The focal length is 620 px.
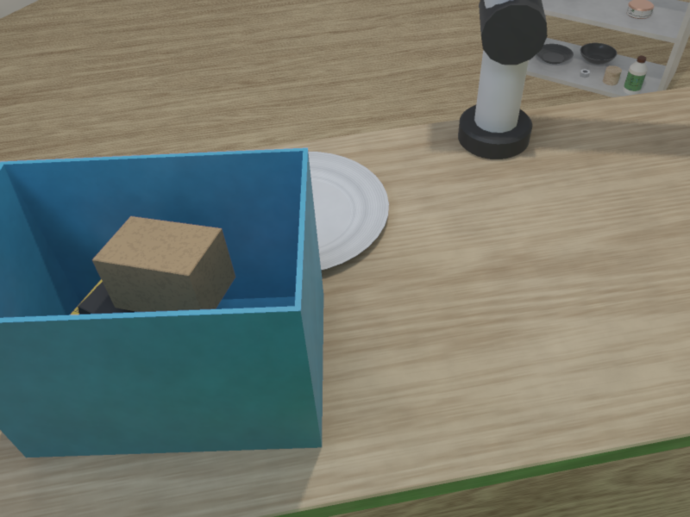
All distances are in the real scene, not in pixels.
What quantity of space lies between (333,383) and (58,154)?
75.79 inches

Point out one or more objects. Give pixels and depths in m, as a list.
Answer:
- box (165, 266): 0.538 m

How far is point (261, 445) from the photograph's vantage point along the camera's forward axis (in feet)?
2.029

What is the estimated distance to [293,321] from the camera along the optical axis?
47.3 centimetres

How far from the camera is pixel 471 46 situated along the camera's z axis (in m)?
2.621

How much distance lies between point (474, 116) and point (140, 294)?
58.9 cm

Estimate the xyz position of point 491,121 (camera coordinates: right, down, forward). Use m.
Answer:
(0.212, -0.198, 0.901)

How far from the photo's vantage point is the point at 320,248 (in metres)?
0.804

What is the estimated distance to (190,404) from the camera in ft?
1.833

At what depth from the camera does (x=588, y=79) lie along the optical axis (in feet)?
7.806

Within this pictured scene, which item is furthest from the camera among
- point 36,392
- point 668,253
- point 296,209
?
point 668,253

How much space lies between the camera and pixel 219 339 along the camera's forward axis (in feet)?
1.599

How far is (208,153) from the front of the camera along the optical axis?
600 millimetres

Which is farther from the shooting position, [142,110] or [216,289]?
[142,110]

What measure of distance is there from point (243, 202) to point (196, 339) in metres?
0.198

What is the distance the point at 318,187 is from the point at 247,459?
41.2 centimetres

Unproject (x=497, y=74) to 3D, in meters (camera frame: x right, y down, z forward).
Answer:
(0.207, -0.250, 0.847)

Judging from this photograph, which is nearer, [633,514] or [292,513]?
[292,513]
